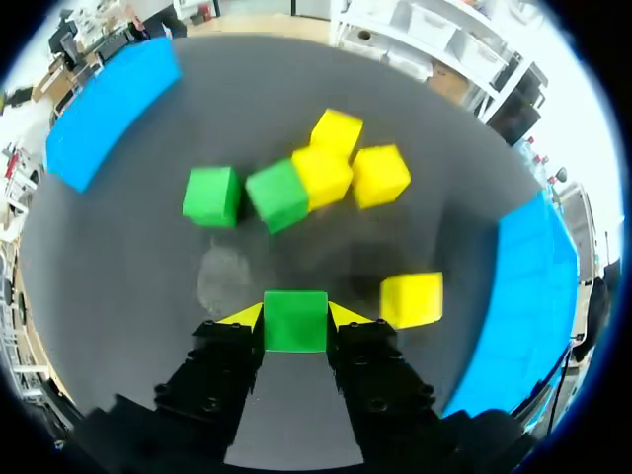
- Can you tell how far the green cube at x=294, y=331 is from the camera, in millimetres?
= 98
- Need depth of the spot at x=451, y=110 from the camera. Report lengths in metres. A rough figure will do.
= 0.19
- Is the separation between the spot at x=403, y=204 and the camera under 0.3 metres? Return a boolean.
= True
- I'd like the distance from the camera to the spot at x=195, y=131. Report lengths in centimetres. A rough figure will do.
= 16
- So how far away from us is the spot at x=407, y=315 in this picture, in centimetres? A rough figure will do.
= 10
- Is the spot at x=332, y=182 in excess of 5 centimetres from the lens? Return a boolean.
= True
